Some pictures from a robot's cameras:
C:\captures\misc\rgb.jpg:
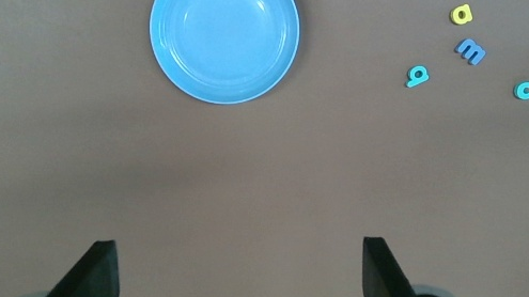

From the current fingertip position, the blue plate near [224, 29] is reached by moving 2 inches left, 4 inches up and 16 inches forward.
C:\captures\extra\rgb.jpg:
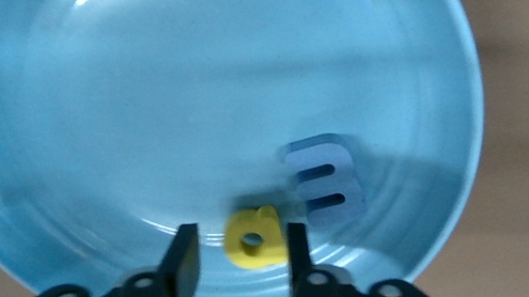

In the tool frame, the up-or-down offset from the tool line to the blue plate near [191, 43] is 3 inches up.
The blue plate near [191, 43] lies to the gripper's left.
